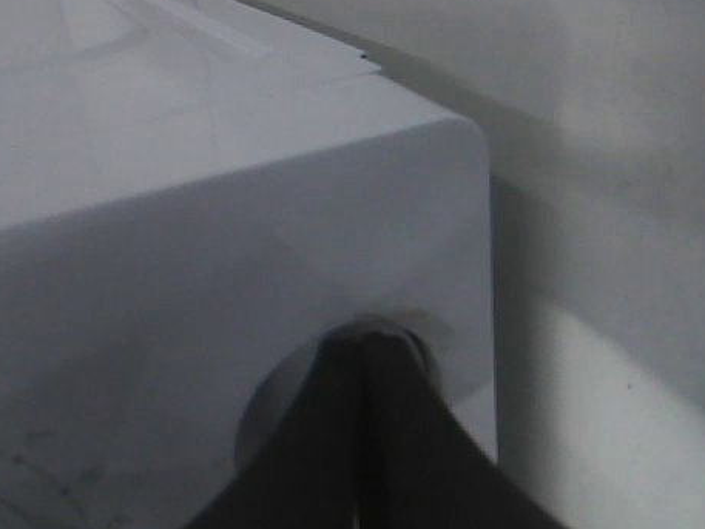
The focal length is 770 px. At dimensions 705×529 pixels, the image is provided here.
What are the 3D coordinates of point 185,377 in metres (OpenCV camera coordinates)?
(-0.022, 0.015, 0.106)

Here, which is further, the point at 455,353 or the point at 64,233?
the point at 455,353

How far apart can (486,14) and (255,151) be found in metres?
0.057

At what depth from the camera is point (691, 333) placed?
11.2 centimetres

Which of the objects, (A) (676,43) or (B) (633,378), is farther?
(B) (633,378)

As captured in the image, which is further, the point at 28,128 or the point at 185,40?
the point at 185,40

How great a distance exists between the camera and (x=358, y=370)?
10.5cm

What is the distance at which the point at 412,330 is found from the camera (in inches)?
4.77

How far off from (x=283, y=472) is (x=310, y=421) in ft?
0.036

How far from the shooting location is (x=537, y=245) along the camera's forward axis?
14.1 centimetres

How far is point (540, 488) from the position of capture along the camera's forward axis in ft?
0.538

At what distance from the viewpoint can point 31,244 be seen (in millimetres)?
91

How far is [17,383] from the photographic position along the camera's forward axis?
96mm

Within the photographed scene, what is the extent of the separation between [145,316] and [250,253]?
16 mm

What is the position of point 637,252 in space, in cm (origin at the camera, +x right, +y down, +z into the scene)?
(4.3, -0.2, 11.8)

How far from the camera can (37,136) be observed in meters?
0.117

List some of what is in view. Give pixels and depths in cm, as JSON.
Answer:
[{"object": "round button", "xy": [406, 327], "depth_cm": 12.0}]

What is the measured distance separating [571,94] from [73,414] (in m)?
0.086
